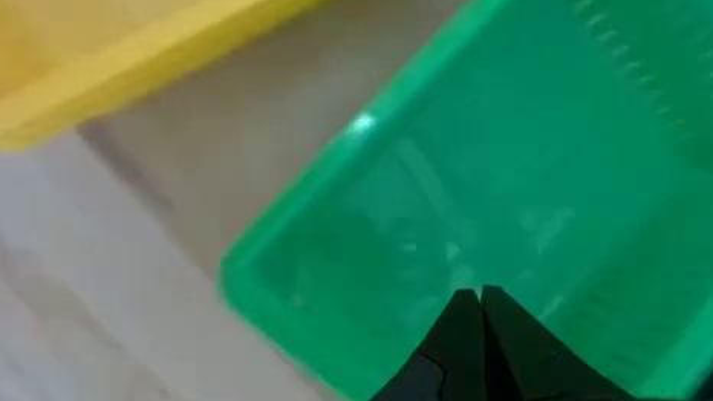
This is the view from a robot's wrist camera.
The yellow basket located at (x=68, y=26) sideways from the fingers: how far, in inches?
From here, 5.6 inches left.
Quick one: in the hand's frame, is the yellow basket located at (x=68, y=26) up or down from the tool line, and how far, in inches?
It's 2.4 inches up in the gripper's frame.
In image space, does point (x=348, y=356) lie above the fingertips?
No.
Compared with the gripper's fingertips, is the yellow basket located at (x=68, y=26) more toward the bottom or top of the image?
The yellow basket located at (x=68, y=26) is nearer the top of the image than the gripper's fingertips.
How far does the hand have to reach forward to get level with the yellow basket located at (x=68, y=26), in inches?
About 3.9 inches.
